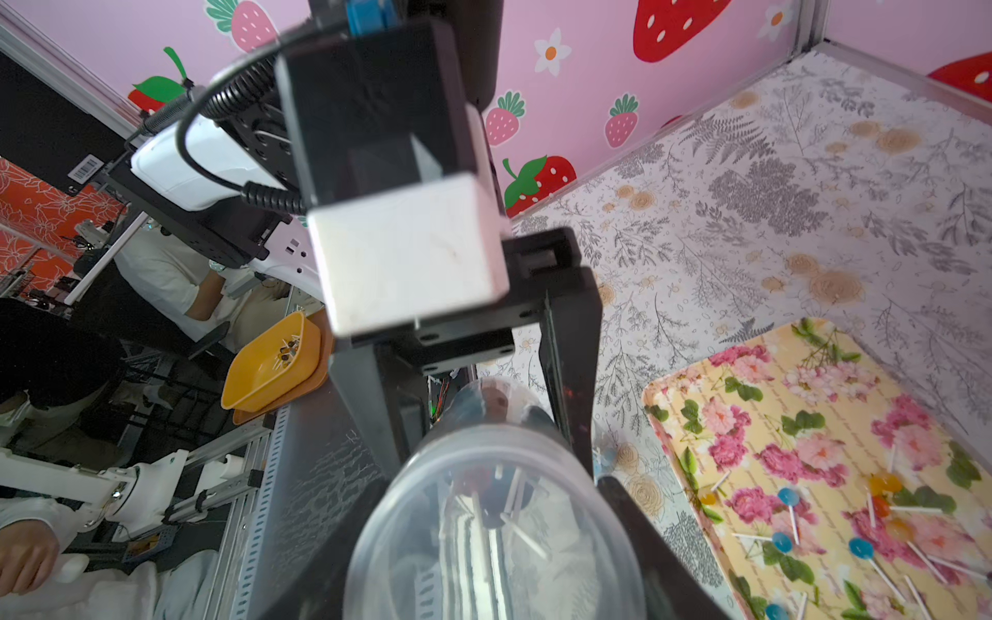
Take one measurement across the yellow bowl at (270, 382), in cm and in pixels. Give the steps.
True span ≈ 26.4 cm
Opposite edges: (221, 400), (319, 331)
Span in pixels = sqrt((319 - 221)^2 + (400 - 331)^2) = 120 px
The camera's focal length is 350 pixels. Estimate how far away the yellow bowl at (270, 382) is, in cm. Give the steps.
Distance from the camera = focal length * true span / span in pixels = 350 * 26.4 / 120 = 77.0 cm
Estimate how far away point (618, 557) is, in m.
0.07
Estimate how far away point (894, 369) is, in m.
0.34
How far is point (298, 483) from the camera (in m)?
0.66
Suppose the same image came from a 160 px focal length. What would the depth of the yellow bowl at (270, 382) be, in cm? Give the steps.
Distance from the camera = focal length * true span / span in pixels = 160 * 26.4 / 120 = 35.2 cm
